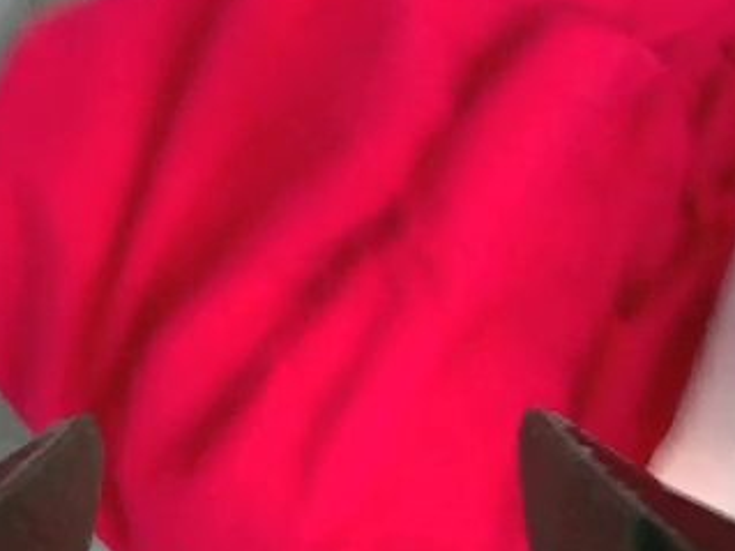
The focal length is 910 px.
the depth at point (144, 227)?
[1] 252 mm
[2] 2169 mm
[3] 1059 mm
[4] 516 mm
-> 1
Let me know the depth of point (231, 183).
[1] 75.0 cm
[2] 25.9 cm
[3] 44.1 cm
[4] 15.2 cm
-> 2
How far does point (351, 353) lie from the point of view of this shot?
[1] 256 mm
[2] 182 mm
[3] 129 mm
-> 1
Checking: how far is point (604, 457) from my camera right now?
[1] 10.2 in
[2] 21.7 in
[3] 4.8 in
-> 3
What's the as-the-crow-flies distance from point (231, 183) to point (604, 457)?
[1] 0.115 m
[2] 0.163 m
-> 2
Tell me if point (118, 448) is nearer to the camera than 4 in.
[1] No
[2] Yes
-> 1
